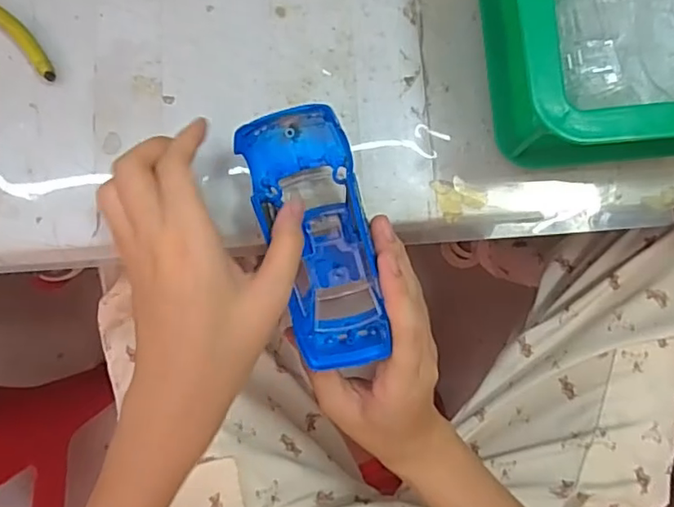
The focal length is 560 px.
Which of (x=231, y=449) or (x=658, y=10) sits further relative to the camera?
(x=231, y=449)

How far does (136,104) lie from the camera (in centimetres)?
31.8

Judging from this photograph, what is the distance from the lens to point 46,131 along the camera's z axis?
12.50 inches

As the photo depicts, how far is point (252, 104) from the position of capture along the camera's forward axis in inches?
12.49

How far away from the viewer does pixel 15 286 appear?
3.682 ft

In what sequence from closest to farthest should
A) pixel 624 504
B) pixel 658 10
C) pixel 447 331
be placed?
pixel 658 10 < pixel 624 504 < pixel 447 331

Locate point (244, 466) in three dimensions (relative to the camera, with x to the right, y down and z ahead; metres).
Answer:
(-0.079, 0.179, 0.483)

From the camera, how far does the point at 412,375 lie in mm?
289

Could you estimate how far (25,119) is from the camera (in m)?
0.32

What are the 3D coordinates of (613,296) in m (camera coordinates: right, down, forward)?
(0.250, 0.038, 0.525)

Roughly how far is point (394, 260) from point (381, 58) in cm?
12.1

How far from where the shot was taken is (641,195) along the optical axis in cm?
31.4

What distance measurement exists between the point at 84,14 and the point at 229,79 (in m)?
0.10

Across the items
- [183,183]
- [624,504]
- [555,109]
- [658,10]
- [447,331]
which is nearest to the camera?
[555,109]

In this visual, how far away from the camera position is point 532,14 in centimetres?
23.6

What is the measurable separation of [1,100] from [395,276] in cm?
24.8

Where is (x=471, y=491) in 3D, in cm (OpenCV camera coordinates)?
(8.0, 14.1, 34.7)

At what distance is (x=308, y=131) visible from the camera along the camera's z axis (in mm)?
283

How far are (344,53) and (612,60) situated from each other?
14.0cm

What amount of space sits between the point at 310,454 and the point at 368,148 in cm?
32.2

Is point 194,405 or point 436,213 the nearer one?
point 194,405

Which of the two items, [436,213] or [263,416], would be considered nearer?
[436,213]

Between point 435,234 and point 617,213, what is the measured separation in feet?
0.33
